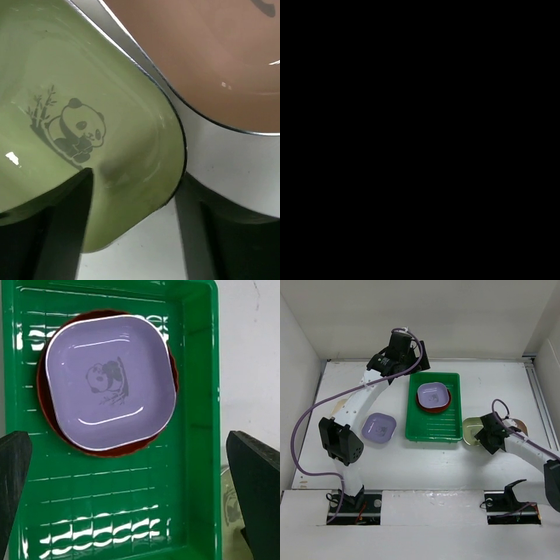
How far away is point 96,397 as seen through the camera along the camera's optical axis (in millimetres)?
389

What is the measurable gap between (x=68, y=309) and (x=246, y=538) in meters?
0.406

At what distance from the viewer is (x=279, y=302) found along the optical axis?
1.688ft

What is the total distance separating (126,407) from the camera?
0.400 meters

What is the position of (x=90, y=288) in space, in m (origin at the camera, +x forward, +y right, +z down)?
(0.379, -0.058, -0.154)

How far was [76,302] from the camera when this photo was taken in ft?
1.275

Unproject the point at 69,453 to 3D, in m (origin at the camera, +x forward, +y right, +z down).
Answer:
(0.398, -0.084, 0.039)

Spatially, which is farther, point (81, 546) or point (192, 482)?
point (192, 482)

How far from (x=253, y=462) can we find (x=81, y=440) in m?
0.268

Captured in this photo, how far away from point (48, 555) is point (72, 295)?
307mm

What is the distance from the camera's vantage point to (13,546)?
339 millimetres

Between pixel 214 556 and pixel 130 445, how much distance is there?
0.572 feet

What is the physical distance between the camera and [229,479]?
0.489 m

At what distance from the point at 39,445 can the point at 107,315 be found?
6.59 inches

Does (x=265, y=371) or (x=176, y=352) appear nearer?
(x=176, y=352)

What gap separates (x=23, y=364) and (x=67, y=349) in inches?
2.09

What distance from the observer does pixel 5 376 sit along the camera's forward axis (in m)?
0.319

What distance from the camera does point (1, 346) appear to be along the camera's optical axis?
36.5cm

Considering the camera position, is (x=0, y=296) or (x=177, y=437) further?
(x=177, y=437)

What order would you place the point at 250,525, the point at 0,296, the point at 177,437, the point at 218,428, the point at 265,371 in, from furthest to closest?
the point at 265,371, the point at 177,437, the point at 218,428, the point at 0,296, the point at 250,525

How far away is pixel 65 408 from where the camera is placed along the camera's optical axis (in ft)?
1.212

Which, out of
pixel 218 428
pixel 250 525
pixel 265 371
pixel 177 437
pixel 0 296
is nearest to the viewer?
pixel 250 525

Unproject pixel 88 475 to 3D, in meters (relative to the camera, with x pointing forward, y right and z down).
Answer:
(0.409, -0.062, 0.067)
